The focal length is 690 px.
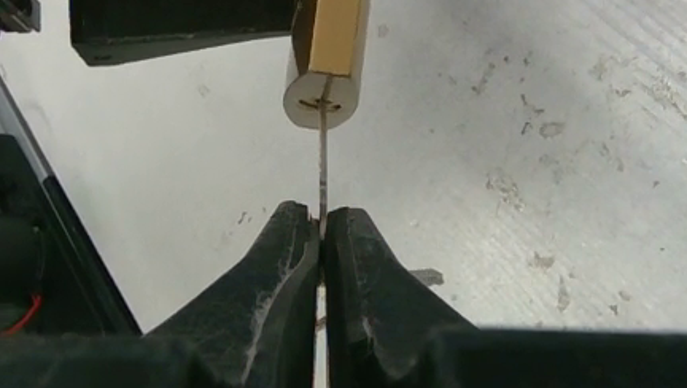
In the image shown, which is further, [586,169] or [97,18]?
[586,169]

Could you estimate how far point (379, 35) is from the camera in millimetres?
344

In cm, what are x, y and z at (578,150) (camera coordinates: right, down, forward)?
(9.7, -1.8, 28.7)

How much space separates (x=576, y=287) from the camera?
28.6 centimetres

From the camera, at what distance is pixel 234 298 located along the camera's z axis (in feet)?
0.302

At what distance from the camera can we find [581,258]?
28.5 cm

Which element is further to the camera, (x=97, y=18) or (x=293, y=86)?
(x=97, y=18)

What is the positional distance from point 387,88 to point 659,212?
13.6 centimetres

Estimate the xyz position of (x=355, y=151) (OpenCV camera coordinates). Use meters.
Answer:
(0.006, -0.022, 0.349)

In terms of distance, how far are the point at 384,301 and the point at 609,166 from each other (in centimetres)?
21.5

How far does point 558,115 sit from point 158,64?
26.2cm

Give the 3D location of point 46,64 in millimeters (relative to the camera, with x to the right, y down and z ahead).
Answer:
(-224, -98, 510)

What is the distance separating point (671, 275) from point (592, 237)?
0.106ft

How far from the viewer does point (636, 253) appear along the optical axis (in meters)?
0.273

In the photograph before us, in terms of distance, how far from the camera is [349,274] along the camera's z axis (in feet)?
0.338

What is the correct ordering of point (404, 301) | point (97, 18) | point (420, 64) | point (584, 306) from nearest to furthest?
point (404, 301), point (97, 18), point (584, 306), point (420, 64)

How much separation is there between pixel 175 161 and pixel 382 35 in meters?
0.159

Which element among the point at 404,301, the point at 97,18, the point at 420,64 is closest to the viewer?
the point at 404,301

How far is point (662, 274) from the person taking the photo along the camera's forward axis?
268 mm

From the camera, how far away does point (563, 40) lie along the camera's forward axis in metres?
0.291

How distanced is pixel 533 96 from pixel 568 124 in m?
0.020

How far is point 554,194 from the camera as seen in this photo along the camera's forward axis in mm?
292

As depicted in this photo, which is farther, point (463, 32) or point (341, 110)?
point (463, 32)
